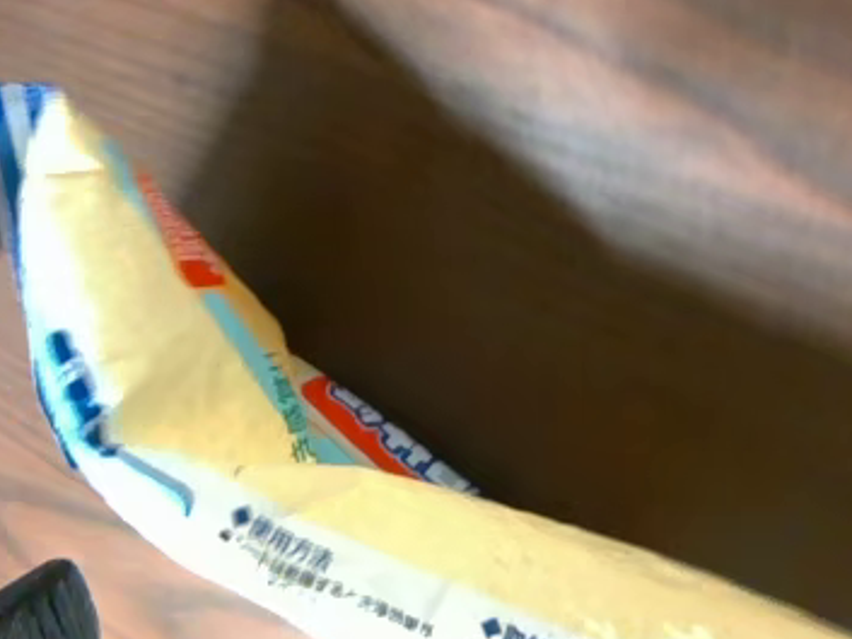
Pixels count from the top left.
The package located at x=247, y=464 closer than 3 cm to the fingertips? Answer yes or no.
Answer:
No.
